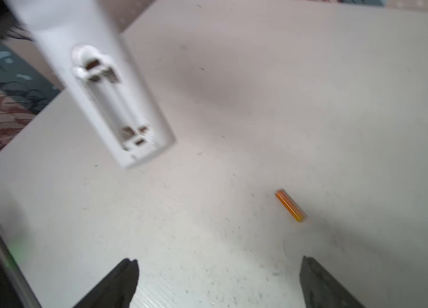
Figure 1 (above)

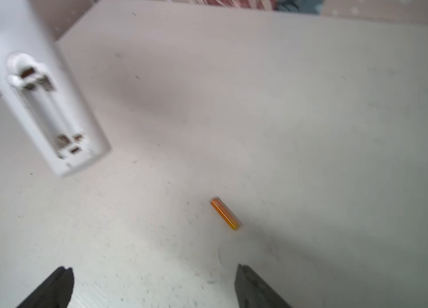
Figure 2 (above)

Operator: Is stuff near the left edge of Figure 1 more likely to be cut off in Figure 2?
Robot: Yes.
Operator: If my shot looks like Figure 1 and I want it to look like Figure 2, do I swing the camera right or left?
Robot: Right.
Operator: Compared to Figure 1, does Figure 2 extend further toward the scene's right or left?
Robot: Right.
